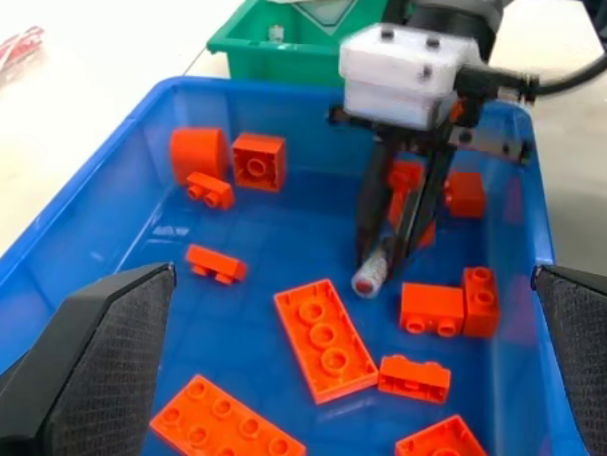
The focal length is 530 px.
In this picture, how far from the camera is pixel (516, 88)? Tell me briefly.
It's 8.0 inches away.
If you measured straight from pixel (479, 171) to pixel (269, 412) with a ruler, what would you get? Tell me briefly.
Straight line: 7.4 inches.
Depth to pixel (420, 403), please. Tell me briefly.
Pixel (420, 403) sits about 8.6 inches away.
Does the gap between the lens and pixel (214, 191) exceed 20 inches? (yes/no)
no
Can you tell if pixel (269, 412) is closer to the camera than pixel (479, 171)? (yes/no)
yes
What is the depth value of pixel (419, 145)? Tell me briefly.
About 9.3 inches.
